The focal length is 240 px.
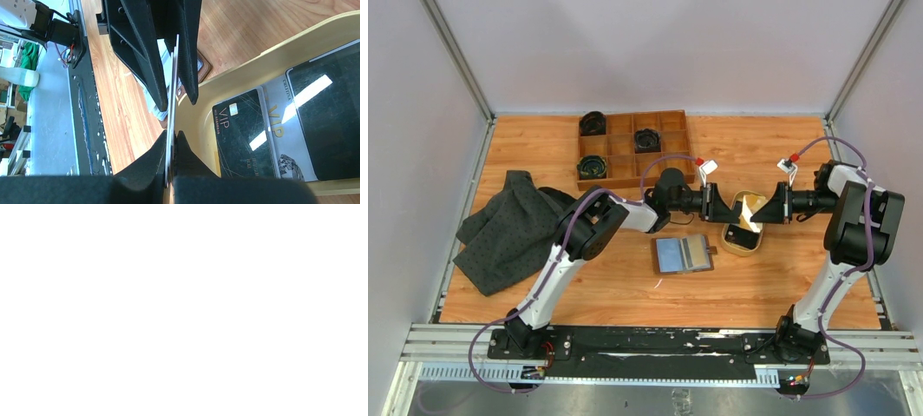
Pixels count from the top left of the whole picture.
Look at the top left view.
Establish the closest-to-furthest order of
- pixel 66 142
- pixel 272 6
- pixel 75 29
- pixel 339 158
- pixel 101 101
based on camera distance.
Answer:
pixel 339 158
pixel 272 6
pixel 101 101
pixel 66 142
pixel 75 29

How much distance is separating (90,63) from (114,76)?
0.140m

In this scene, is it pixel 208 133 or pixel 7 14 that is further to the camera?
pixel 7 14

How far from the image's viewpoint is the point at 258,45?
22.9 cm

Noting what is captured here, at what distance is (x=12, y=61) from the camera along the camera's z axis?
4.571ft

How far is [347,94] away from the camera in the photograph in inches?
6.15

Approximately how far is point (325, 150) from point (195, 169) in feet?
0.400

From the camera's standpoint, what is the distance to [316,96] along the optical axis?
17.1 centimetres

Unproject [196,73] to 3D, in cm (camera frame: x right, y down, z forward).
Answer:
(1.2, -2.0, 17.0)

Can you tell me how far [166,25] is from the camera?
190mm

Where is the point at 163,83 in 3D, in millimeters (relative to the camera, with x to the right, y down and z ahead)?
(-12, -13, 165)

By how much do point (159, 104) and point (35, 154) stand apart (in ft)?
2.580

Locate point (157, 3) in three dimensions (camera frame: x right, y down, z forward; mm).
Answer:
(-17, -73, 177)

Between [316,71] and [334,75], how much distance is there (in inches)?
0.52

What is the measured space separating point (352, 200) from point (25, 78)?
1.066 metres

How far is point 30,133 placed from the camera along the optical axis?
88.9cm

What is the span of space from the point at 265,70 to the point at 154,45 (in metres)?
0.096

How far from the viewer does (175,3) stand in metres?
0.170

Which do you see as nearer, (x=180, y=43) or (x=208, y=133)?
(x=180, y=43)

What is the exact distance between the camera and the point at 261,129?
0.200 metres

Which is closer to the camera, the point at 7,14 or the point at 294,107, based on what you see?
the point at 294,107

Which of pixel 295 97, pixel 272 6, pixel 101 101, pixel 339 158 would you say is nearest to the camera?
pixel 339 158

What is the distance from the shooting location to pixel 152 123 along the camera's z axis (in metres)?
0.335
